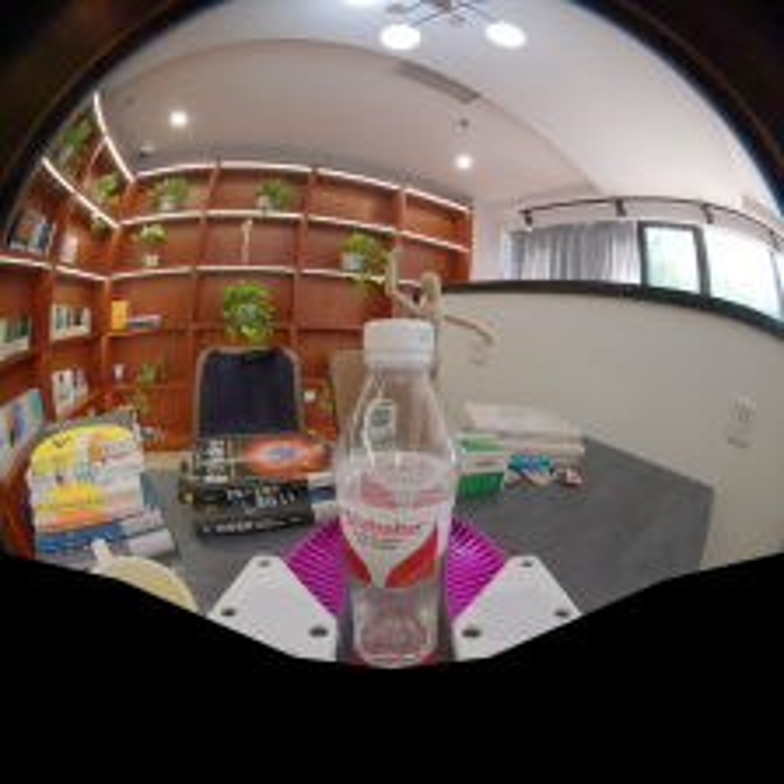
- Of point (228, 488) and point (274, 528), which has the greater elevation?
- Point (228, 488) is higher.
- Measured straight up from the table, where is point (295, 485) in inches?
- Its height is 1.5 inches.
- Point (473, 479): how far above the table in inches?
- It's 1.1 inches up.
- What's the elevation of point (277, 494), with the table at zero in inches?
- Its height is 1.2 inches.
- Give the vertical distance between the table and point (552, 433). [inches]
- Its height is 2.8 inches.
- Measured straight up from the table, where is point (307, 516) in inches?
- Its height is 0.6 inches.
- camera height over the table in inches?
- The camera is at 9.6 inches.
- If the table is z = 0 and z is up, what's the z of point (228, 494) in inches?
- It's 1.4 inches up.
